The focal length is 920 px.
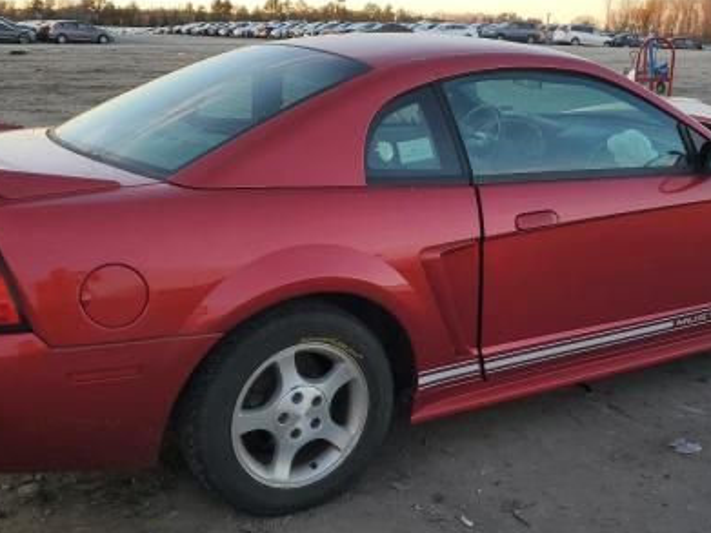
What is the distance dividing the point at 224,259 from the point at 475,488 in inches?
49.7

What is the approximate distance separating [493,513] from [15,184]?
183cm

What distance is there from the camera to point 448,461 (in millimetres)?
3450

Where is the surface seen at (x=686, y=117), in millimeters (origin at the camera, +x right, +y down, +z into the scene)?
(1375, -619, 3810)

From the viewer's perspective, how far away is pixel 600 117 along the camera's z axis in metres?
3.65

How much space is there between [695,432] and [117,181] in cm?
246

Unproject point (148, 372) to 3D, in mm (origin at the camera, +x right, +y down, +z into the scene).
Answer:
(-598, 305, 2677)

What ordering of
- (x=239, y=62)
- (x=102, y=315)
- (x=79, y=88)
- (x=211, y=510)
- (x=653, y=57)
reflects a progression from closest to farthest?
(x=102, y=315) → (x=211, y=510) → (x=239, y=62) → (x=653, y=57) → (x=79, y=88)

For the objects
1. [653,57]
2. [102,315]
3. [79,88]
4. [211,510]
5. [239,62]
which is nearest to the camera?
[102,315]

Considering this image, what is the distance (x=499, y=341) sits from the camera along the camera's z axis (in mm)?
3329

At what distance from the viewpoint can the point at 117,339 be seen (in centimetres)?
261

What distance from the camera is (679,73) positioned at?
26209 mm

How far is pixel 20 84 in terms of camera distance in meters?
19.8

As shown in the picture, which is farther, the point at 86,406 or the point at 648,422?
the point at 648,422

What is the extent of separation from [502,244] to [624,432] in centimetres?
105

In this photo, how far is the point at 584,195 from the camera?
344 cm

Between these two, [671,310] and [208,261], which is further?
[671,310]

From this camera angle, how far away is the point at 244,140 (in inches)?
115

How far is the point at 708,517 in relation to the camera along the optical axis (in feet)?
10.1

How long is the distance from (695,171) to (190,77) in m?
2.10

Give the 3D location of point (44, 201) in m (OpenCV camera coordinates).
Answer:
(-0.86, -0.18, 2.59)

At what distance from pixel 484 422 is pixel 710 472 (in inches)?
34.9

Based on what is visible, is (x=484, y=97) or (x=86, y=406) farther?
(x=484, y=97)
